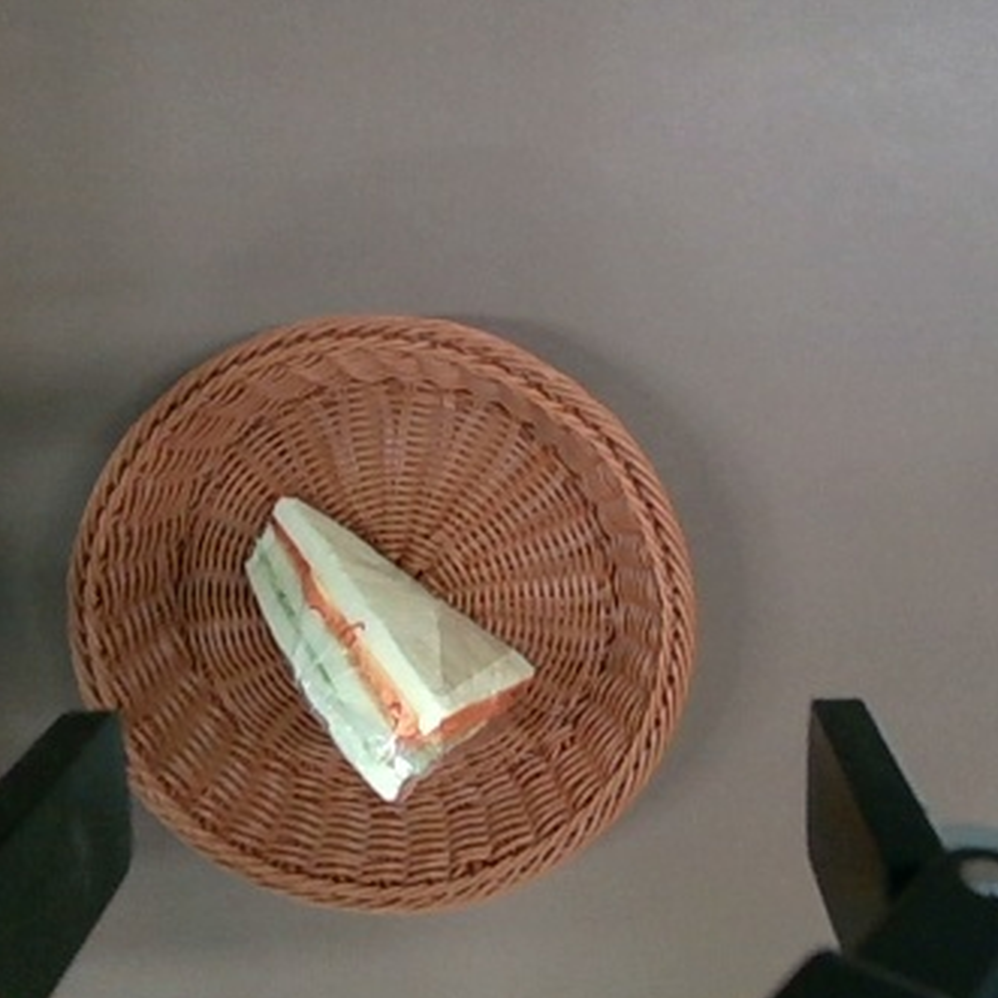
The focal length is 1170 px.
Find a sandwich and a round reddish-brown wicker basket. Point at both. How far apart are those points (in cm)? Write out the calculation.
Sandwich: pixel (378, 646), depth ≈ 50.0 cm
Round reddish-brown wicker basket: pixel (580, 495), depth ≈ 58.0 cm
Offset across the image ≈ 9.9 cm
Depth offset = 58.0 - 50.0 = 8.0 cm
Total distance = √(offset across the image² + depth offset²) = √(9.9² + 8.0²) = 12.7 cm
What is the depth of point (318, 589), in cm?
52.7
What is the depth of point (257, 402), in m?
0.560
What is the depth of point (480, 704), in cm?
50.9
